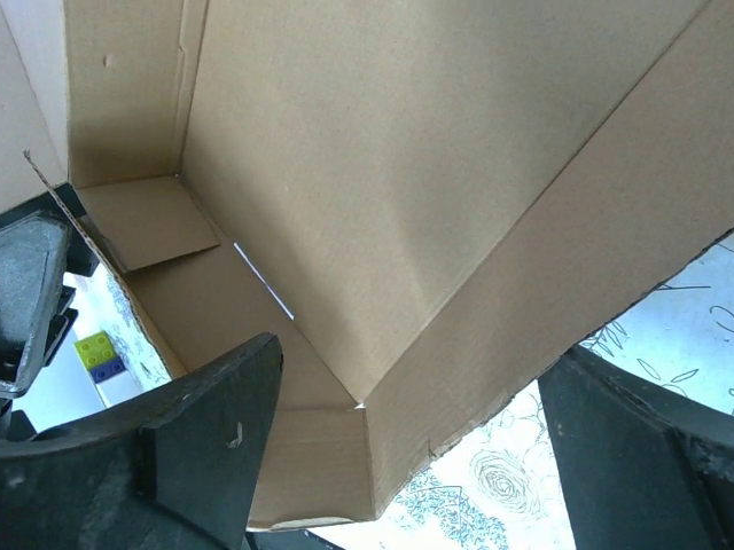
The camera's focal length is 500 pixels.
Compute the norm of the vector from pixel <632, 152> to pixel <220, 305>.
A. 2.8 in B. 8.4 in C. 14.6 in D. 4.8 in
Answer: B. 8.4 in
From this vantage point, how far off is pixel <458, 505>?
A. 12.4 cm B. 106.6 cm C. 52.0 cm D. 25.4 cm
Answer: D. 25.4 cm
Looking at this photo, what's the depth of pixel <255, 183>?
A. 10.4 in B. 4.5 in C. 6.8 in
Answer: A. 10.4 in
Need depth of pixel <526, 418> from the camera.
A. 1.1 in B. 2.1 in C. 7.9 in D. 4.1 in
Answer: C. 7.9 in
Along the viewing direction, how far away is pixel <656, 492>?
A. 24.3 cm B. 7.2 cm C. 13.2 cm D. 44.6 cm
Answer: B. 7.2 cm
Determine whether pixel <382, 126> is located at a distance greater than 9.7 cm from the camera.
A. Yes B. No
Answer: A. Yes
